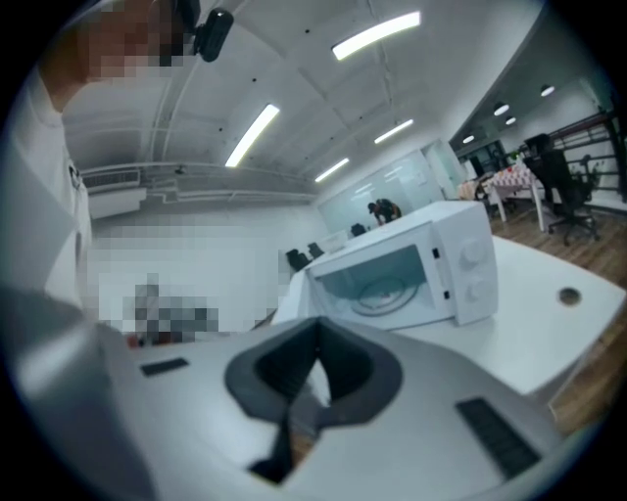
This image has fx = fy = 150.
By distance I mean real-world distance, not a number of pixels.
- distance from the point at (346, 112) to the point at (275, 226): 12.1 ft
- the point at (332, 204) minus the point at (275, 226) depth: 4.6 ft
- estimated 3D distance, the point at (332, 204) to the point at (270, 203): 7.7 ft
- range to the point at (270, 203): 14.0 ft
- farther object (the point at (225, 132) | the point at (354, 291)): the point at (225, 132)
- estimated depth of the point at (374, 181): 15.2 ft
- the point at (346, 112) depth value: 9.9 ft
